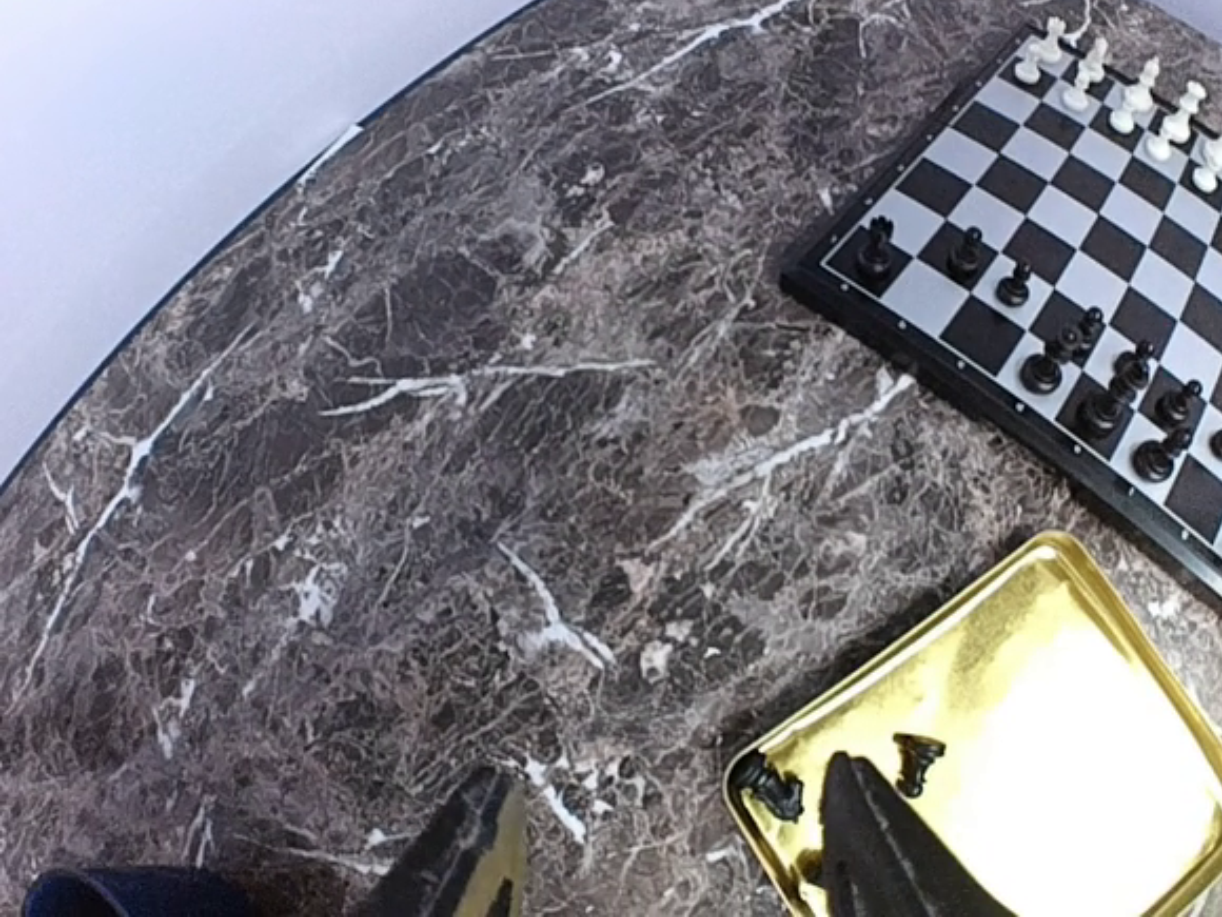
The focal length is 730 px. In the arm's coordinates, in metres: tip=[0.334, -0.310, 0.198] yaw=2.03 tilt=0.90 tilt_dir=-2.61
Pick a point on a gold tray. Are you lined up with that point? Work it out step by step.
Gold tray: at (1088, 791)
Spot straight below the gripper: (716, 771)
Error right in the image ≈ 0.150 m
Error up in the image ≈ -0.026 m
Image right, in the arm's axes = (cos(yaw), sin(yaw)) = (cos(2.03), sin(2.03)) = (-0.443, 0.896)
Image up, in the arm's axes = (-sin(yaw), cos(yaw)) = (-0.896, -0.443)
Move = error right × image right + error up × image up = 0.150 × (-0.443, 0.896) + (-0.026) × (-0.896, -0.443) = (-0.043, 0.146) m
Target = tip + move = (0.334, -0.310) + (-0.043, 0.146) = (0.291, -0.164) m
Length of the move = √((-0.043)² + 0.146²) = 0.152 m
Lined up (within 0.02 m)? 0.152 ≥ 0.02, so no
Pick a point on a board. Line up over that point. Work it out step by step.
Board: at (1117, 232)
Spot straight below the gripper: (716, 771)
Error right in the image ≈ 0.223 m
Error up in the image ≈ 0.230 m
Image right, in the arm's axes = (cos(yaw), sin(yaw)) = (cos(2.03), sin(2.03)) = (-0.443, 0.896)
Image up, in the arm's axes = (-sin(yaw), cos(yaw)) = (-0.896, -0.443)
Move = error right × image right + error up × image up = 0.223 × (-0.443, 0.896) + 0.230 × (-0.896, -0.443) = (-0.305, 0.098) m
Target = tip + move = (0.334, -0.310) + (-0.305, 0.098) = (0.029, -0.212) m
Length of the move = √((-0.305)² + 0.098²) = 0.320 m
Lined up to begin with (within 0.02 m)? 0.320 ≥ 0.02, so no
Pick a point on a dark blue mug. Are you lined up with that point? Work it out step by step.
Dark blue mug: at (207, 886)
Spot straight below the gripper: (716, 771)
Error right in the image ≈ -0.220 m
Error up in the image ≈ -0.071 m
Image right, in the arm's axes = (cos(yaw), sin(yaw)) = (cos(2.03), sin(2.03)) = (-0.443, 0.896)
Image up, in the arm's axes = (-sin(yaw), cos(yaw)) = (-0.896, -0.443)
Move = error right × image right + error up × image up = -0.220 × (-0.443, 0.896) + (-0.071) × (-0.896, -0.443) = (0.161, -0.166) m
Target = tip + move = (0.334, -0.310) + (0.161, -0.166) = (0.495, -0.476) m
Length of the move = √(0.161² + (-0.166)²) = 0.231 m
Lined up (within 0.02 m)? 0.231 ≥ 0.02, so no
